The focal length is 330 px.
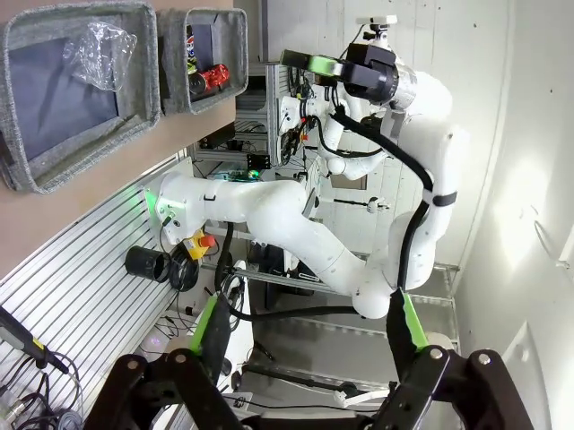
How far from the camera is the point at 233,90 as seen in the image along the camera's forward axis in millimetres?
801

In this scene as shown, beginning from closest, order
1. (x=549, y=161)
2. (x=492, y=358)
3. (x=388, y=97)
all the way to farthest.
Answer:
(x=492, y=358), (x=388, y=97), (x=549, y=161)

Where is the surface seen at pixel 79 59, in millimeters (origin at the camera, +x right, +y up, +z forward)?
(-320, 245, 373)

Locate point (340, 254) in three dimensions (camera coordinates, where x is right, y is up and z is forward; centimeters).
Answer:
(12.1, -8.2, 79.1)

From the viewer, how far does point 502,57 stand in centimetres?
265.4

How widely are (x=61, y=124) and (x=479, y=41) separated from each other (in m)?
3.73

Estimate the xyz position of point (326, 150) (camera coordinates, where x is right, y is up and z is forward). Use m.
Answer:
(0.193, 0.398, 1.779)

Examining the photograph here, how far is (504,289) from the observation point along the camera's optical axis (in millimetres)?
2412

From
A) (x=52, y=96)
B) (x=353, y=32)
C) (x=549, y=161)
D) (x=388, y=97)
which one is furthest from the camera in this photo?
(x=353, y=32)

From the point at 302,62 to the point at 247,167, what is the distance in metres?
1.72

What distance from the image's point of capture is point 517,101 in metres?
2.51

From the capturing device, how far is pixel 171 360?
0.313 ft

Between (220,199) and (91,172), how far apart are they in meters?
0.40

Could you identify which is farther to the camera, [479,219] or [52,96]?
[479,219]

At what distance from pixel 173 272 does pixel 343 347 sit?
8.138 ft

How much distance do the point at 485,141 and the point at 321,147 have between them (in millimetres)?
2407

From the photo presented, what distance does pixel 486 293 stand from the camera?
2807 millimetres

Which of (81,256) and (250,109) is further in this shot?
(250,109)

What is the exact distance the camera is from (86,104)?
1.361 ft

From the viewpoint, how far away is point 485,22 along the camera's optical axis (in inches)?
100.68

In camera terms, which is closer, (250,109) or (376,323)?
(250,109)

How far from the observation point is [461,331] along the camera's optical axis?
3.18m

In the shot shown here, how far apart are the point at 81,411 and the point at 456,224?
3.96 meters
